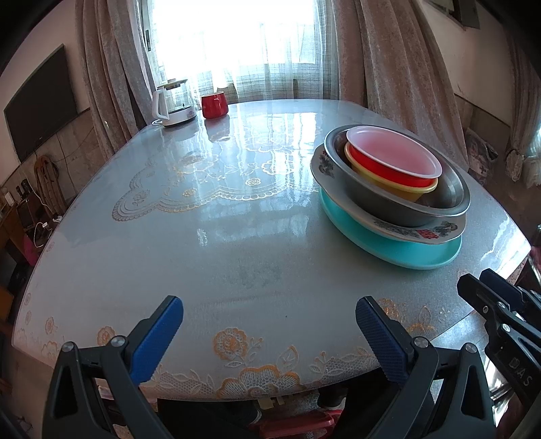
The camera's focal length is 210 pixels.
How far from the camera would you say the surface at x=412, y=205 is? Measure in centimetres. 12.7 cm
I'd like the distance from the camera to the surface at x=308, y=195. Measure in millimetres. 255 mm
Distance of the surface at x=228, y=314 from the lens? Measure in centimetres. 15.4 cm
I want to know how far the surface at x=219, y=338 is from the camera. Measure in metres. 0.140 m
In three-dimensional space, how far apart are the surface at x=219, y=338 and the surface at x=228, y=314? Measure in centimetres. 2.1 cm
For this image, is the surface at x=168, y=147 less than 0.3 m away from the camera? No
